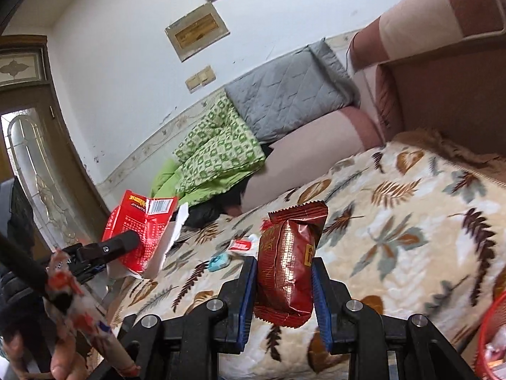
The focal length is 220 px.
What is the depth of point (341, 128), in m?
0.90
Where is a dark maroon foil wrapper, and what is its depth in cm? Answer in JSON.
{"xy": [290, 267], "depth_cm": 10.8}
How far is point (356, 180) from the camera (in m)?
0.70
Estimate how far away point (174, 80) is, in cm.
100.6
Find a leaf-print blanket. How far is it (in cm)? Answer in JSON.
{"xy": [411, 216], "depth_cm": 41.3}
